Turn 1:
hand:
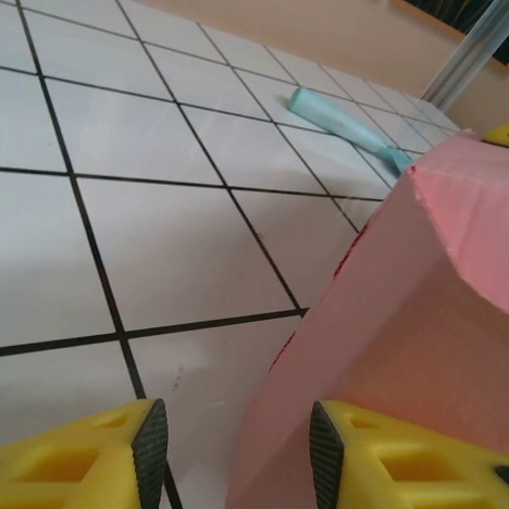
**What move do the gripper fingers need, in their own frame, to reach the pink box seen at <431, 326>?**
right 33 millimetres, up 30 millimetres, back 7 millimetres

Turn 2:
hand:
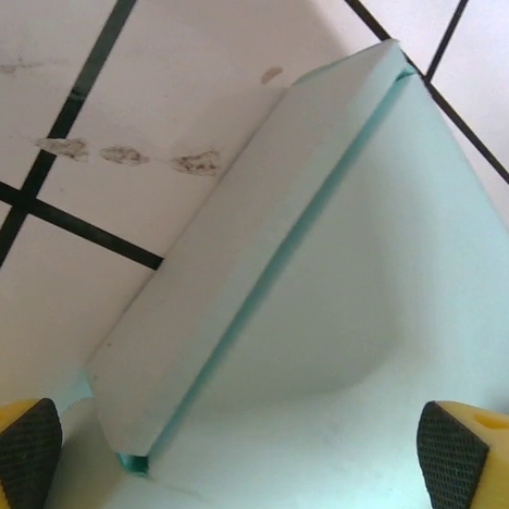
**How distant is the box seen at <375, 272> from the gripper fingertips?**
approximately 46 millimetres

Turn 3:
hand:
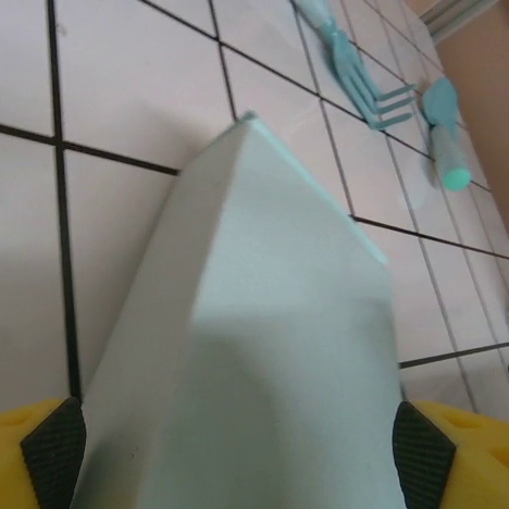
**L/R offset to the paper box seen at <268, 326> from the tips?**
right 9 millimetres

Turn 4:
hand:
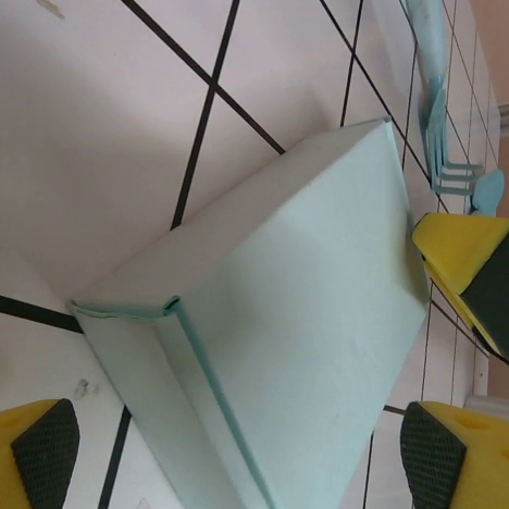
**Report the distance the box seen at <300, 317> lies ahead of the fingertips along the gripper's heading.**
approximately 41 millimetres

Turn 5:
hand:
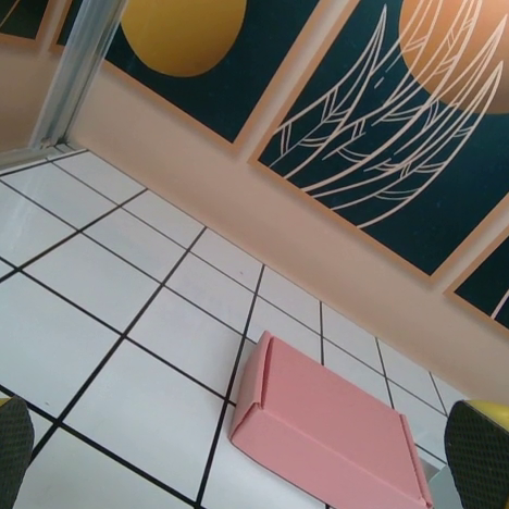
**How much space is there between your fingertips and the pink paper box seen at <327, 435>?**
approximately 252 millimetres

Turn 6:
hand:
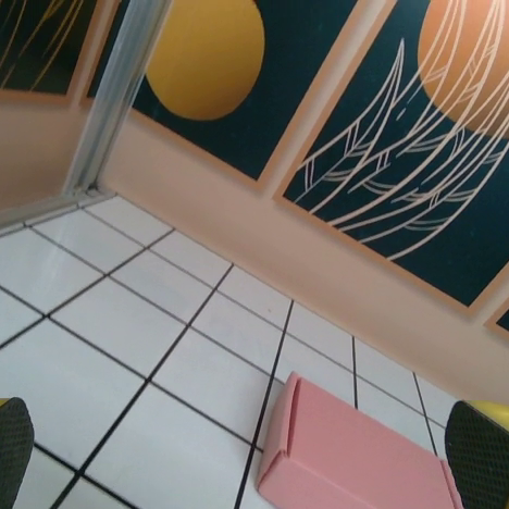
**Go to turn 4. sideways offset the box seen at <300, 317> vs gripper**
right 19 millimetres

